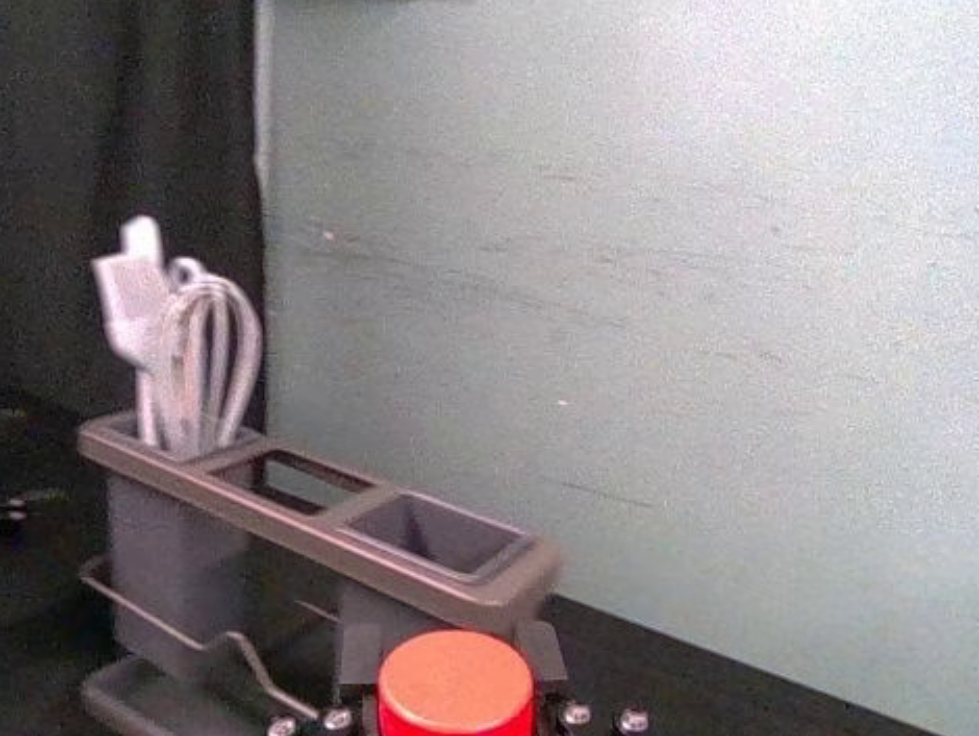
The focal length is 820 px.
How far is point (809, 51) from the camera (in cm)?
68.8
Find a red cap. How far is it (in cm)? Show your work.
Position in the image: (457, 726)
Opposite edges: (378, 726), (536, 726)
Size in pixels = 536 - 378 = 158 px
Real size ≈ 2.5 cm
Depth = focal length × real size / size in pixels = 820 × 2.5 / 158 = 13.0 cm
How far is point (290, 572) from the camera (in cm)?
59.6
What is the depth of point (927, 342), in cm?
68.4
